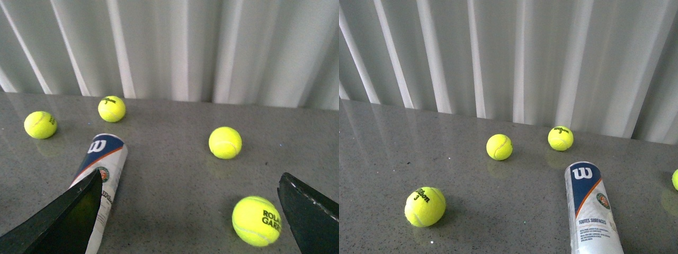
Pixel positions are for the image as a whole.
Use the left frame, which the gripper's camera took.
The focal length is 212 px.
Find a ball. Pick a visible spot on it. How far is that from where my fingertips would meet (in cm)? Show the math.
Where the fingertips would meet: pixel (186, 176), depth ≈ 10.0 cm
Ball: pixel (256, 221), depth ≈ 28.3 cm
Forward = object depth − fingertip depth = 28.3 − 10.0 = 18.3 cm
Right of the fingertips ≈ 10.9 cm
Down from the fingertips ≈ 10.1 cm
Total distance = √(forward² + right² + down²) = √(18.3² + 10.9² + 10.1²) = 23.6 cm
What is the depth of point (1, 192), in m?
0.41
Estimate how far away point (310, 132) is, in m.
0.52
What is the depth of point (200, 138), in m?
0.51
